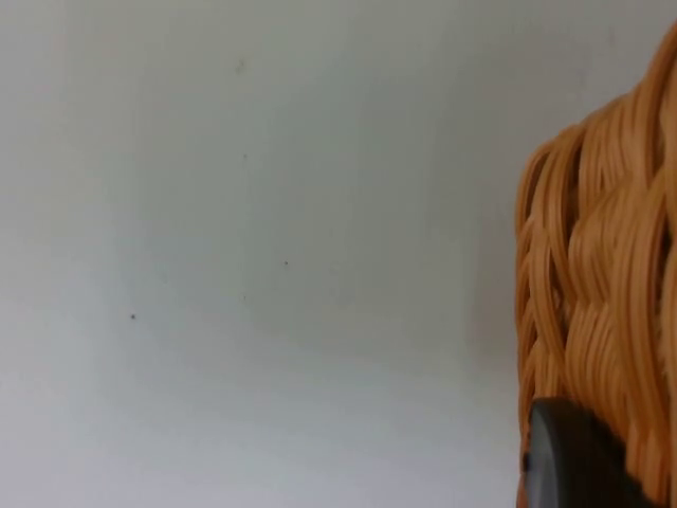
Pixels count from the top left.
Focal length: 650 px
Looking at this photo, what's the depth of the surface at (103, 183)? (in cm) about 22.2 cm
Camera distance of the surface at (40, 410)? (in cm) about 22.0 cm
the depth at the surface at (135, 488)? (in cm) about 23.4 cm
